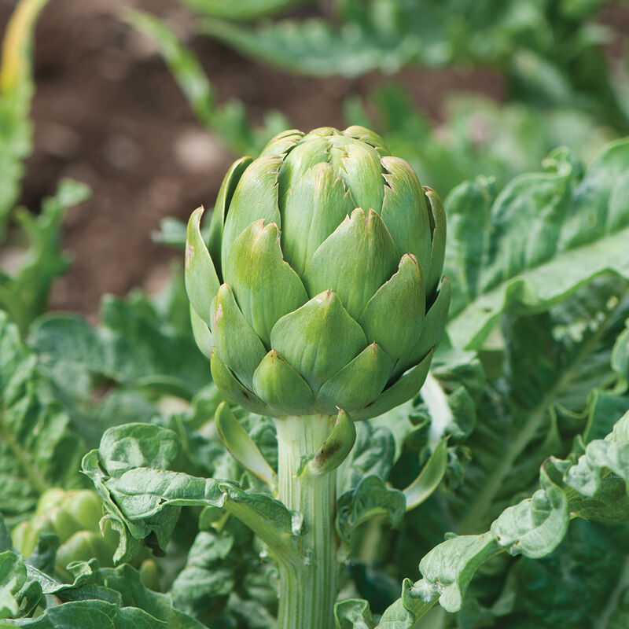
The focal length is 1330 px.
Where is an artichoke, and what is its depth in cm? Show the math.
Pixel: (320, 277)
Edges: (303, 413), (336, 130)
Apparent span = sqrt((336 - 303)**2 + (413 - 130)**2) = 285 px
True span ~ 10.1 cm
Depth = focal length * true span / apparent span = 1330 * 10.1 / 285 = 47.1 cm
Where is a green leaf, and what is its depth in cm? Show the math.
Pixel: (170, 490)
Edges: (85, 457), (292, 535)
Apparent span = sqrt((292 - 85)**2 + (535 - 457)**2) = 221 px
True span ~ 8.3 cm
Depth = focal length * true span / apparent span = 1330 * 8.3 / 221 = 50.0 cm
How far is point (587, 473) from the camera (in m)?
0.480
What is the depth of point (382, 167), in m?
0.477
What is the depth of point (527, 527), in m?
0.475
